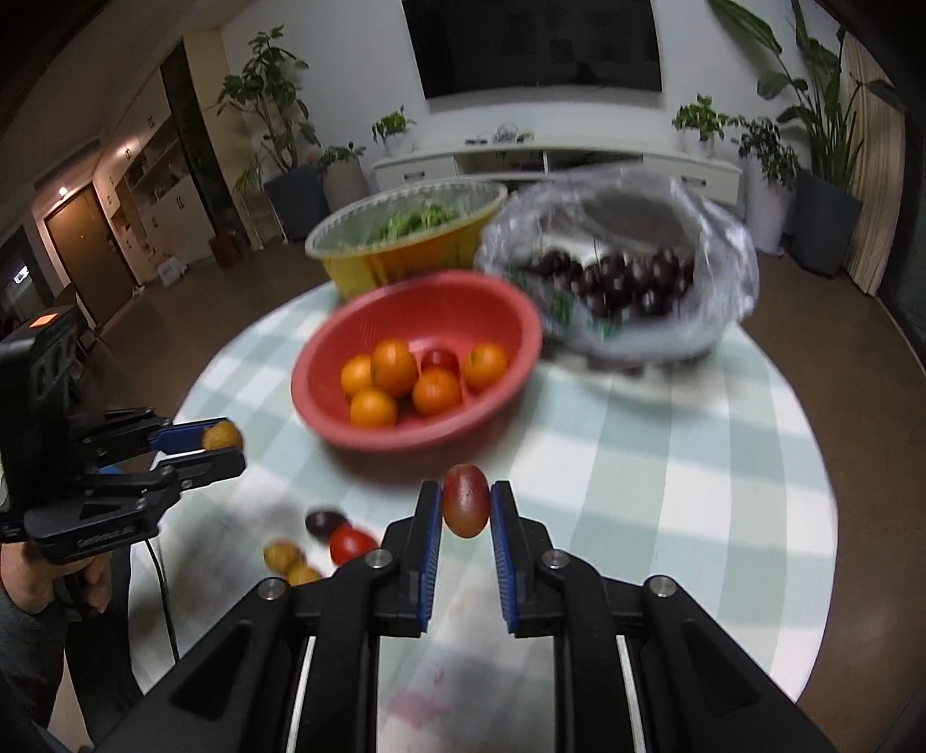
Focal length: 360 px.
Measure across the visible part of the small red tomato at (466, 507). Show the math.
Physical size ≈ 2.7 cm
Edges: (466, 464), (466, 538)
Apparent size = 538 − 464 = 74 px
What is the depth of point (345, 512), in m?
0.24
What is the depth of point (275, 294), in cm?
173.3
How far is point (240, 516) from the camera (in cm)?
24.5
